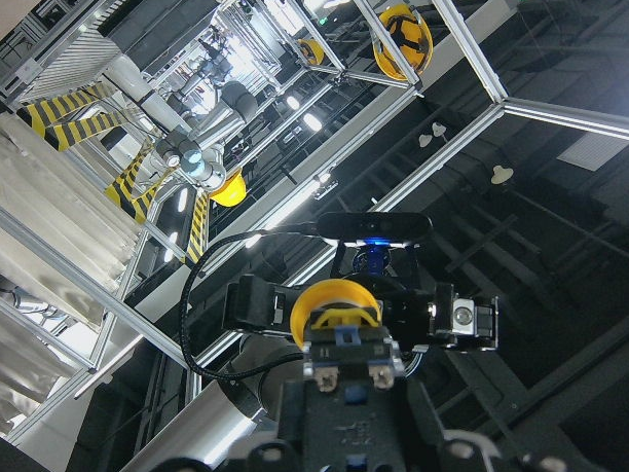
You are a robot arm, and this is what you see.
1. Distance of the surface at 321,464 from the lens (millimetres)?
119
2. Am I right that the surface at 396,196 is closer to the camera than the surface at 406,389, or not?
no
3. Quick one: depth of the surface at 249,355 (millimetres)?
501
